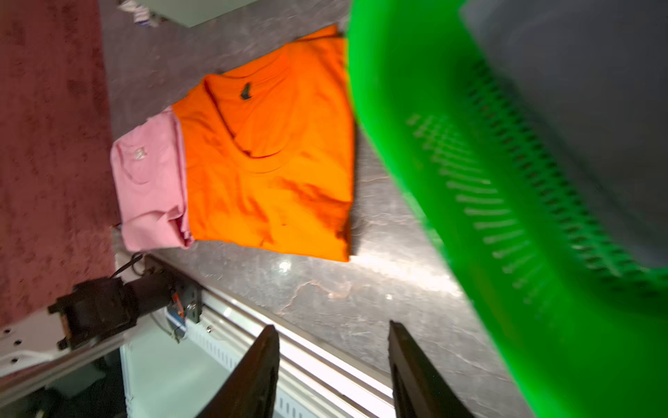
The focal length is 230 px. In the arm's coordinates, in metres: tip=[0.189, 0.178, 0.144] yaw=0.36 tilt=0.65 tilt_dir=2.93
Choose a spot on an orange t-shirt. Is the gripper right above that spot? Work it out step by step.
Orange t-shirt: at (275, 162)
Going straight down, the gripper lands at: (414, 249)
Error right in the picture ~ -0.151 m
Error up in the picture ~ 0.073 m
Picture right, in the arm's axes = (cos(yaw), sin(yaw)) = (cos(0.36), sin(0.36)) = (0.936, 0.352)
Picture up, in the arm's axes = (-sin(yaw), cos(yaw)) = (-0.352, 0.936)
Move = error right * picture right + error up * picture up = -0.151 * (0.936, 0.352) + 0.073 * (-0.352, 0.936) = (-0.167, 0.015) m
Target = tip + move = (0.189, 0.178) + (-0.167, 0.015) = (0.022, 0.193) m
Distance to move = sqrt((-0.167)**2 + 0.015**2) = 0.168 m
Lined up (within 0.02 m)? 0.168 >= 0.02, so no
